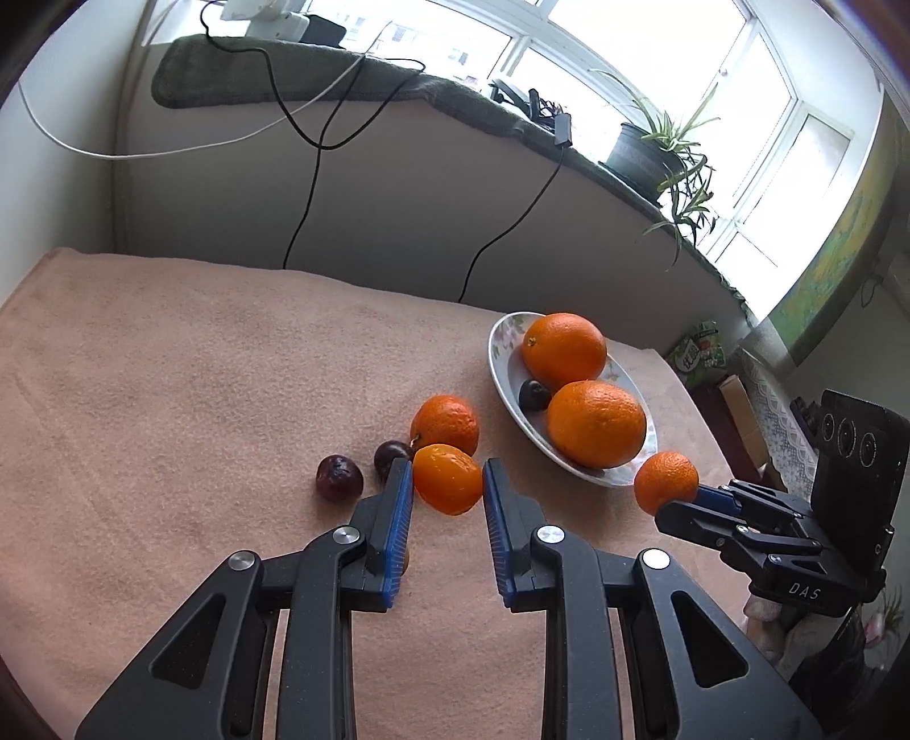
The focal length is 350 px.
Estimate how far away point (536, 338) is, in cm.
27.0
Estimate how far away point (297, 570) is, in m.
0.065
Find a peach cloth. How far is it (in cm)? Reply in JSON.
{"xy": [199, 370], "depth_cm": 17.0}
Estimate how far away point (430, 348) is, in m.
0.273
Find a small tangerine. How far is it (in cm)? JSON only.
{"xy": [447, 479], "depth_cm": 11.8}
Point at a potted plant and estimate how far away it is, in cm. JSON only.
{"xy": [654, 148], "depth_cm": 42.2}
